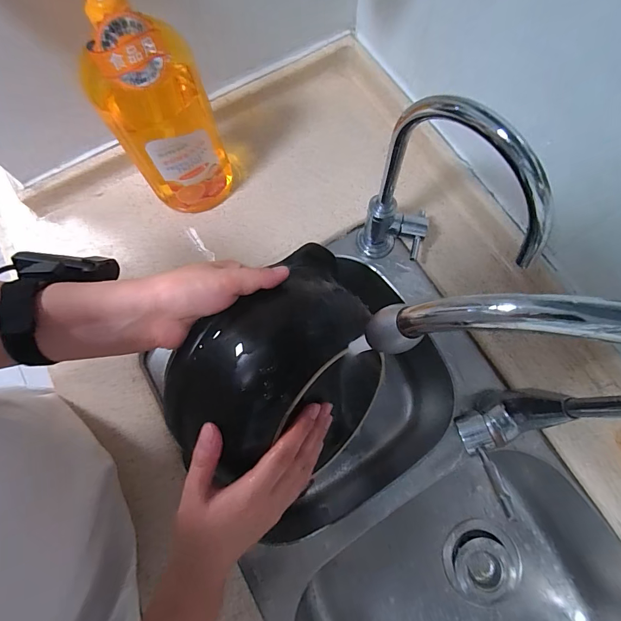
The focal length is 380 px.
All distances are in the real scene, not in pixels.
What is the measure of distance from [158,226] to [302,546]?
1.472 feet

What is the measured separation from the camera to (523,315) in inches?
5.94

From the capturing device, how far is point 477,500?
0.590 metres

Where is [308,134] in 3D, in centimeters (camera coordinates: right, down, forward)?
(-0.3, -26.5, 56.7)

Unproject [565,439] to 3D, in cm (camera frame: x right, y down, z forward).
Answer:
(30.1, 15.3, 44.2)

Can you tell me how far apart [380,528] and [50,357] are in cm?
52.8

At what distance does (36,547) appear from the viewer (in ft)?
0.726

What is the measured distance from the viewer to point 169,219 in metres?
0.530

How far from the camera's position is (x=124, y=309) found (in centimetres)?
28.3

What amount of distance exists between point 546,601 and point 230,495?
578 millimetres

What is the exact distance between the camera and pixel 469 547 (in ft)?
1.886

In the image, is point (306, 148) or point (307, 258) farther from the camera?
point (306, 148)

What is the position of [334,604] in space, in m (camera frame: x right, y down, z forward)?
(0.034, 0.429, 0.548)

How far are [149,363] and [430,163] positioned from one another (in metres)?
0.474

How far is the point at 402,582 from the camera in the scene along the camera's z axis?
569 mm

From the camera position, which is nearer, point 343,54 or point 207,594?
point 207,594

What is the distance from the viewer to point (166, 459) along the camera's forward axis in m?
0.439

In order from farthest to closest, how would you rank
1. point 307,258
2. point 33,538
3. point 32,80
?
point 32,80, point 307,258, point 33,538

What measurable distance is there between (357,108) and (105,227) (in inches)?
16.21

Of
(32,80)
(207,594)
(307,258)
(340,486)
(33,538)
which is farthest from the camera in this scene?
(340,486)

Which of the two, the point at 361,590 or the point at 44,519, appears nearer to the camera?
the point at 44,519

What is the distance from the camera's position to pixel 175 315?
0.290 m

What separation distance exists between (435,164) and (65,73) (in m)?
0.469
